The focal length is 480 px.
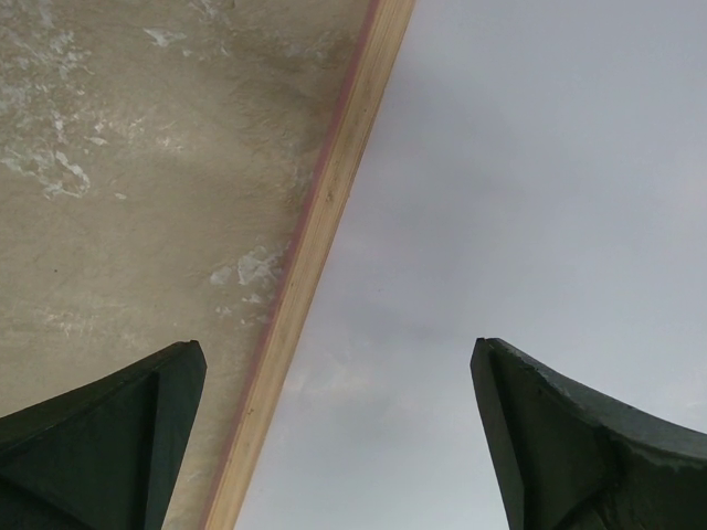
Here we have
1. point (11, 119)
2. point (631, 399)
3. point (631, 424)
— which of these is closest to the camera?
point (631, 424)

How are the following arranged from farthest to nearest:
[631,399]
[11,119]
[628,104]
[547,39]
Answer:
1. [631,399]
2. [628,104]
3. [547,39]
4. [11,119]

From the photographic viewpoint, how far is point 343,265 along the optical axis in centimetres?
24.9

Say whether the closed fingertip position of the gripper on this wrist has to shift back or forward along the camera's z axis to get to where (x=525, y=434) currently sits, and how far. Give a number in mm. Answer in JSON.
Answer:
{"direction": "back", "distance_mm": 39}

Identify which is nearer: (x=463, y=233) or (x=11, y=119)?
(x=11, y=119)

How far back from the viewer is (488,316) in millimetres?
279

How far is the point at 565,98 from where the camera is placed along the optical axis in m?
0.251

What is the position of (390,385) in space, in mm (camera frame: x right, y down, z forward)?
(22, 71, 276)

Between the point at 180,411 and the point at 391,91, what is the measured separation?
0.172 metres

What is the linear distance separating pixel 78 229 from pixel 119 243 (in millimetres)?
18

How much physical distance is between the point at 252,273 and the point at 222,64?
97 millimetres

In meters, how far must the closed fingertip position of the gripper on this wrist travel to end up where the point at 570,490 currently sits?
0.078

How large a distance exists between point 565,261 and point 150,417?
9.68 inches

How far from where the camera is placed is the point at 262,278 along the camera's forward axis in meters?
0.241

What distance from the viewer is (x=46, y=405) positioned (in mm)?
92

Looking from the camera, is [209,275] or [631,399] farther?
[631,399]

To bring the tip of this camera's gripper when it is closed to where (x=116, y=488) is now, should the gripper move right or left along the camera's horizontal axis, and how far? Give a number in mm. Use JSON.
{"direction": "left", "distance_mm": 44}

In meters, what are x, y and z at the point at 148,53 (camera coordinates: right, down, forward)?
(-0.087, -0.089, 0.202)

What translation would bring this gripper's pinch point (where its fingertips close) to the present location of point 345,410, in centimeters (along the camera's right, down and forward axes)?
(0.0, 5.8, 12.6)

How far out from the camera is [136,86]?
20.5 cm

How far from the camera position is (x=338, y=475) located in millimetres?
286

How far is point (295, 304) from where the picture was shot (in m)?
0.249

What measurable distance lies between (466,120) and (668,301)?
0.637 ft

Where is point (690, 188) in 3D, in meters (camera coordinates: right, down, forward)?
(0.209, -0.048, 0.287)

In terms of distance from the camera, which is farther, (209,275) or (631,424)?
(209,275)

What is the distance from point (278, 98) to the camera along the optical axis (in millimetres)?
219

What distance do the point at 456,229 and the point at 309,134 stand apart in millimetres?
94
